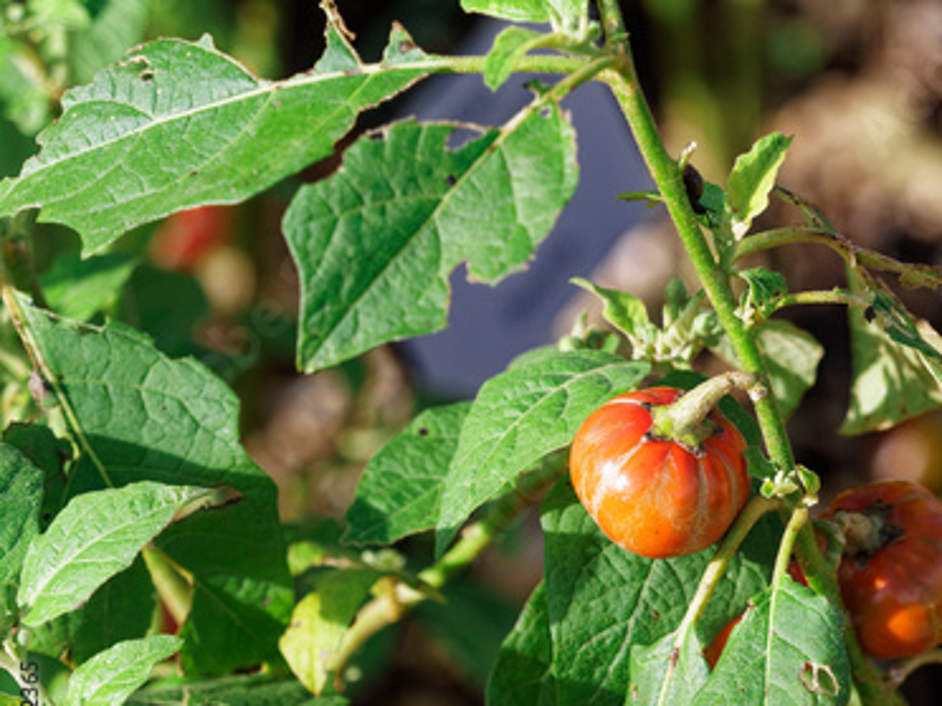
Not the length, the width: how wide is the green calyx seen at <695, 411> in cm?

1.2 cm

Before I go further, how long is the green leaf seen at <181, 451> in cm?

11.8 cm

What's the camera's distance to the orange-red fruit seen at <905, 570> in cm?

56.7 cm

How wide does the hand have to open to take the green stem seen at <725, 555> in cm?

0.4 cm

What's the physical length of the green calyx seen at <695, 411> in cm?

2.8 cm

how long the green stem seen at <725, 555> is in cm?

3.9 cm

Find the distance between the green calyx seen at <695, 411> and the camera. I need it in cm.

51.1 cm

